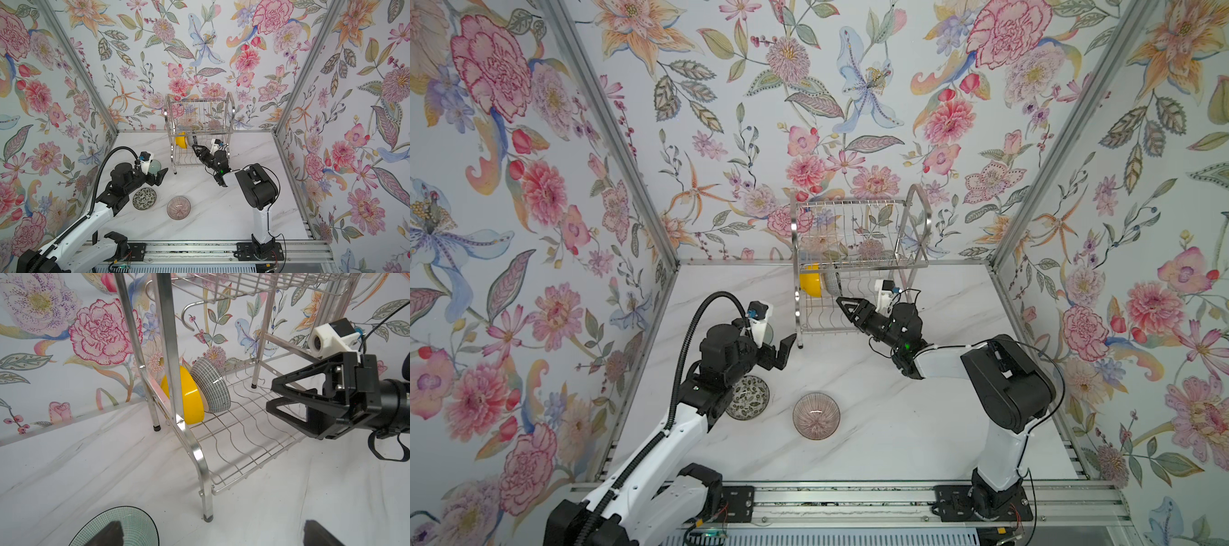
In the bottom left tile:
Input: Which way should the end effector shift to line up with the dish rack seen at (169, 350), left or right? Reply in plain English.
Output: Going by the photo, left.
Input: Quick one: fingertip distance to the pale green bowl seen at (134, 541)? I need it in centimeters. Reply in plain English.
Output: I estimate 23.4 centimetres.
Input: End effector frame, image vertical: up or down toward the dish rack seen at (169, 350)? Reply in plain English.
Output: Looks like up.
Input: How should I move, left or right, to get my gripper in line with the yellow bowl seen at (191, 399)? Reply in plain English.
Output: Left!
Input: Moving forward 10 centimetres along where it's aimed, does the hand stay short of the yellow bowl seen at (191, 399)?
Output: yes
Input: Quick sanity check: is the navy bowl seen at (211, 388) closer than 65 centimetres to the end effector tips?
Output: yes
